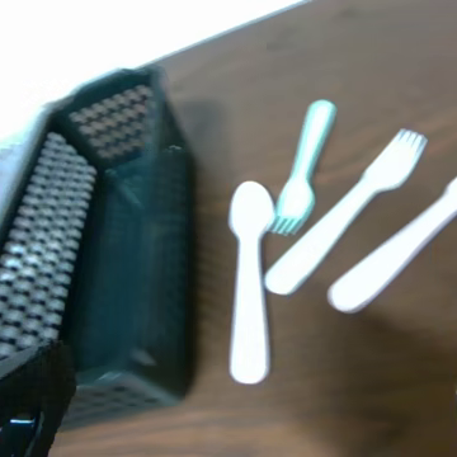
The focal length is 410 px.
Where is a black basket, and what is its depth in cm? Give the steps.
Location: (84, 284)
Edges: (6, 212), (188, 284)
Apparent size = √((188 − 6)² + (284 − 212)²) = 196 px
Actual size ≈ 15.2 cm
Depth = focal length × actual size ÷ apparent size = 410 × 15.2 ÷ 196 = 31.8 cm
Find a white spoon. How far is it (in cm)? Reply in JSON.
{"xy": [250, 205], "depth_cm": 34.2}
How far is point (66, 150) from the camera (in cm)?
39.9
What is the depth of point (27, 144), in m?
0.359
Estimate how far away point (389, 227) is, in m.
0.287
